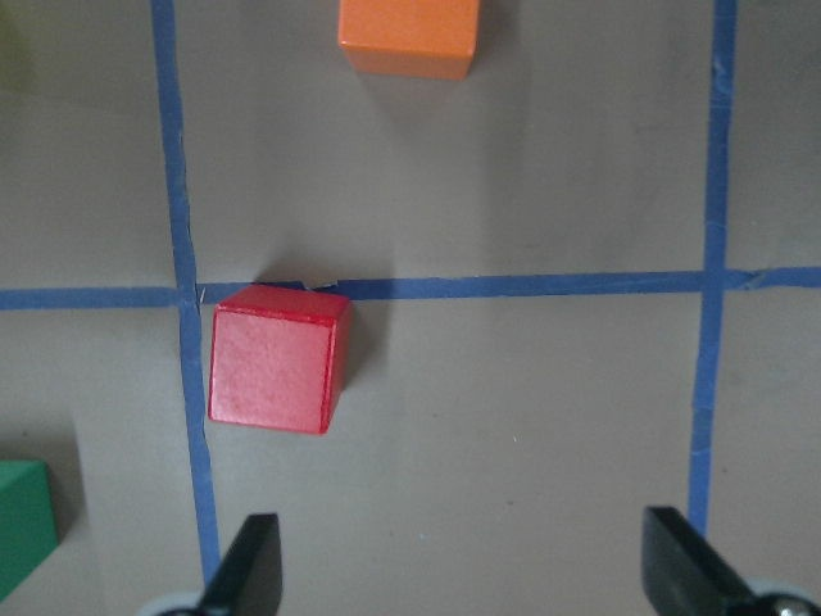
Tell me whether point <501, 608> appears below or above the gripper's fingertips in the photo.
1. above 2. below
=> 2.
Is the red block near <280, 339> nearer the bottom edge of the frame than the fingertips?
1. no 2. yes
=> 1.
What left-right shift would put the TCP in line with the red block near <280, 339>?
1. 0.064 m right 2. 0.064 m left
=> 2.
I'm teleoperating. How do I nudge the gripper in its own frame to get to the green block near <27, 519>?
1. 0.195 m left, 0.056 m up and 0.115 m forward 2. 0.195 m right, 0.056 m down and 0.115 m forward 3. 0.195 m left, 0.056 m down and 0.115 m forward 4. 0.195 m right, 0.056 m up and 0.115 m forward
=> 3.
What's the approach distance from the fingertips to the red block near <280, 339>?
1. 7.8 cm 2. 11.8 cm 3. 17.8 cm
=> 1.
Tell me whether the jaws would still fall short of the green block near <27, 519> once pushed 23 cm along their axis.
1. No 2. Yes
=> 1.
